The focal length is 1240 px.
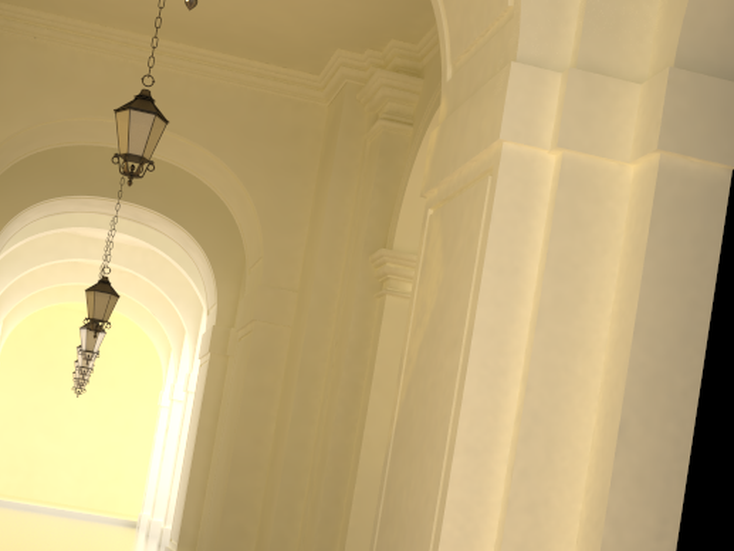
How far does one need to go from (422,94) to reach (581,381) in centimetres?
754

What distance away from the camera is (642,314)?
6.39m

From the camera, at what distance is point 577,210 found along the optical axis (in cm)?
671

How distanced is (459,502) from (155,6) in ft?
29.6

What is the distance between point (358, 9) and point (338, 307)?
125 inches

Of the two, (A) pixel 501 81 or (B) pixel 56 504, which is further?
(B) pixel 56 504

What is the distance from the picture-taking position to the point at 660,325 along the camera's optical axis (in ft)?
21.0

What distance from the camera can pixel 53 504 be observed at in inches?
1465

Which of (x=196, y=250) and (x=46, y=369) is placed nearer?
(x=196, y=250)

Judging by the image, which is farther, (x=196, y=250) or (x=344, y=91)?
(x=196, y=250)

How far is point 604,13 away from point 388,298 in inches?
257

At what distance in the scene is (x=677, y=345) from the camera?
6.42m

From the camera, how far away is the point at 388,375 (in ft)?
42.8

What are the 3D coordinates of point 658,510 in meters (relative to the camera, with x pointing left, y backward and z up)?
(-1.47, -6.26, -1.19)

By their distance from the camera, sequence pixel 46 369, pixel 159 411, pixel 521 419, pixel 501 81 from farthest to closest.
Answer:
pixel 46 369 > pixel 159 411 > pixel 501 81 > pixel 521 419

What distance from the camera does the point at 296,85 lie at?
15.4 meters

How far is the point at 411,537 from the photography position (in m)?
6.89

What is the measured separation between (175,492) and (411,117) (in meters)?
16.0

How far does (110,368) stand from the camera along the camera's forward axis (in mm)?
40544

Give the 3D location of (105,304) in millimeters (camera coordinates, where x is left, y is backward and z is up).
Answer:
(3638, -17224, -404)

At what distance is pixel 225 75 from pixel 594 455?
383 inches

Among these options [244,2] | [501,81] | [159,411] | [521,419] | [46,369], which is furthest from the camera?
[46,369]

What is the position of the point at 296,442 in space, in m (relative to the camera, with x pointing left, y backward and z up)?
(0.79, -13.82, -1.87)
